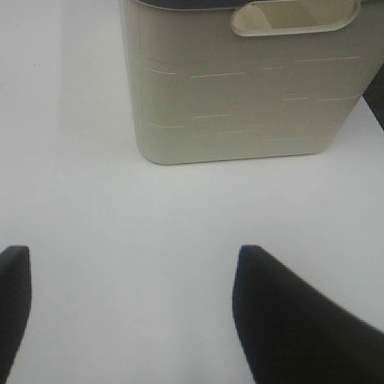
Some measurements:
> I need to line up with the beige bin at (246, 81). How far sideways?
3.9in right
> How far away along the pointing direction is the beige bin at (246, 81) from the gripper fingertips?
roughly 9.9in
